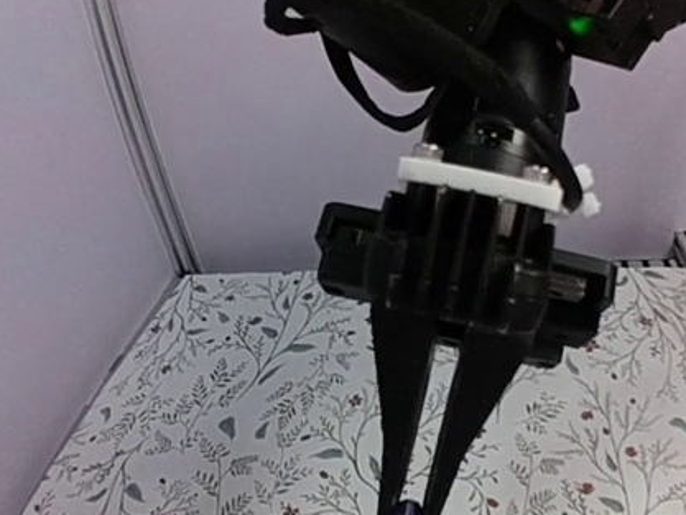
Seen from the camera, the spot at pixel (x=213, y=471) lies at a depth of 50.1 cm.
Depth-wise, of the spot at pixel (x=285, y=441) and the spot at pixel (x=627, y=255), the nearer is the spot at pixel (x=285, y=441).
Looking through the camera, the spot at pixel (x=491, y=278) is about 9.7 cm away.
